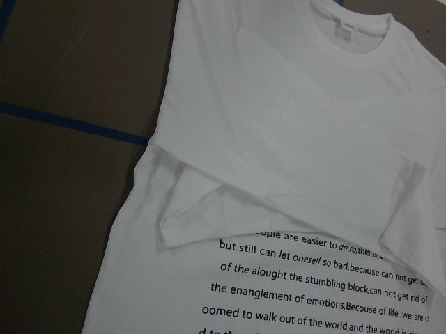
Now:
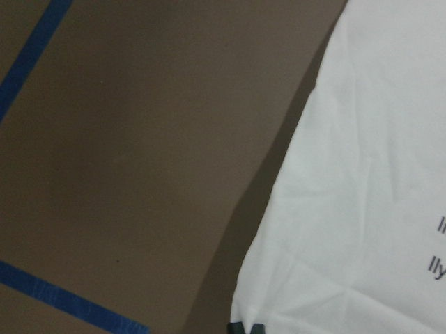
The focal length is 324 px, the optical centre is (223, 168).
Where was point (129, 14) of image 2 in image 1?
out of view
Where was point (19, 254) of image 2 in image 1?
out of view
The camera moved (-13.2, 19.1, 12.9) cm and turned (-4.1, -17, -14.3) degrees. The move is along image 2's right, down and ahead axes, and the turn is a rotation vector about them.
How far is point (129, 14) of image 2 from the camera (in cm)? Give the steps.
Same point in image 1: out of view, so can't triangulate
Estimated depth ~ 17.9 cm
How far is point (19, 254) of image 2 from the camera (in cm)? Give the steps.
Same point in image 1: out of view, so can't triangulate
Estimated depth ~ 16.3 cm
